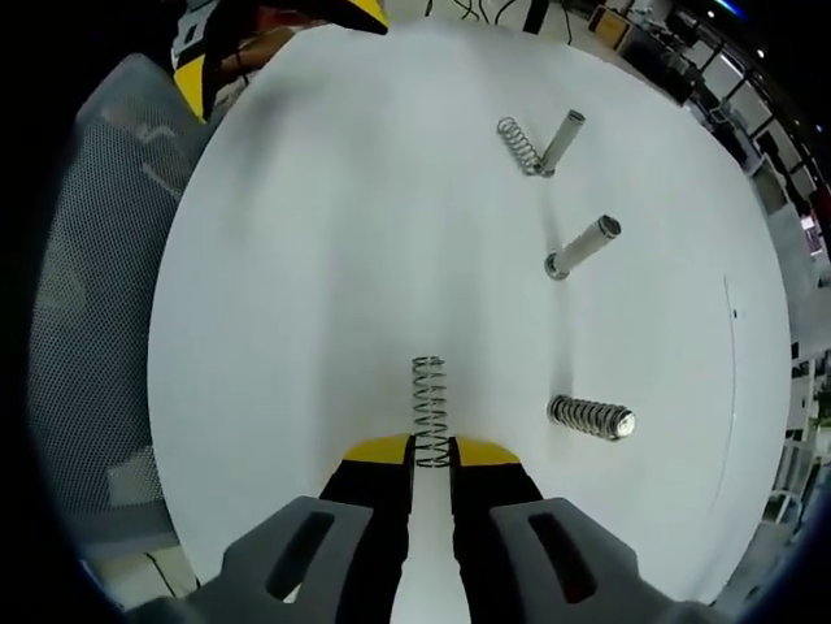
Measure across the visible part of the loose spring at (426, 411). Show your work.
True size: about 1.7 cm
Edges: (413, 412), (446, 411)
Size in the image = sqrt((446 - 413)^2 + (412 - 411)^2) = 33 px
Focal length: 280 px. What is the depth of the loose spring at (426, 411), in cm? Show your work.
Depth = focal length * true size / size in the image = 280 * 1.7 / 33 = 14.4 cm
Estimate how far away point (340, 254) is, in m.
0.147
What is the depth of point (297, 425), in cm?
12.9
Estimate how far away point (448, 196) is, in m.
0.158
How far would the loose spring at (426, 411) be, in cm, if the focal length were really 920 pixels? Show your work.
Depth = focal length * true size / size in the image = 920 * 1.7 / 33 = 47.4 cm
